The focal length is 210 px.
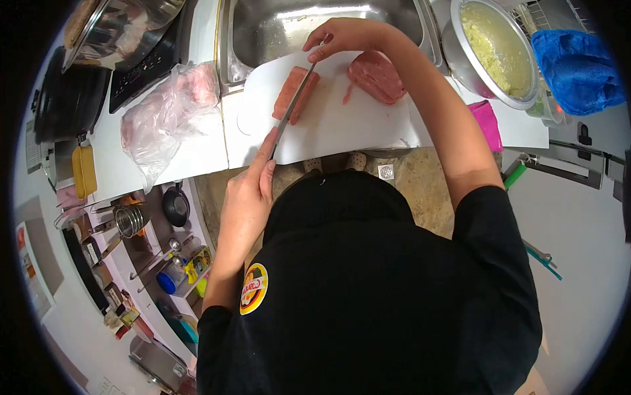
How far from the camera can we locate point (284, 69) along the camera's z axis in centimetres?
31.0

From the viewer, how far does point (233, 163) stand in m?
0.371

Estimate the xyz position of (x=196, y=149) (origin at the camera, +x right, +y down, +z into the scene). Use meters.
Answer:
(-0.249, -0.100, 0.367)

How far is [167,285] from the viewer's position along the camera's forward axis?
0.956 meters

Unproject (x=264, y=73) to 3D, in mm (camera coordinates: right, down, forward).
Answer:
(-96, -225, 315)

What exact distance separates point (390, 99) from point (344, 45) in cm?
11.9

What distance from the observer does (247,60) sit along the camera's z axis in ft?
1.300

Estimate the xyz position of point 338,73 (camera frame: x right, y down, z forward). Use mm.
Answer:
(37, -213, 305)

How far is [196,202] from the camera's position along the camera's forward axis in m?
1.289

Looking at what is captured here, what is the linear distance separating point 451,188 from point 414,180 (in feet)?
3.560

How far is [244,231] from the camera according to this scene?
24.9cm

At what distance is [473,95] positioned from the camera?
0.286 m

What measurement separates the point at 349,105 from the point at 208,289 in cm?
39.1

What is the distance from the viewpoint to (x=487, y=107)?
28.1 centimetres

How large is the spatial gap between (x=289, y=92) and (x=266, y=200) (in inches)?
6.49

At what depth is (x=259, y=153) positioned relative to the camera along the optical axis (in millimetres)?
256

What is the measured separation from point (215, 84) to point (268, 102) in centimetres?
11.1
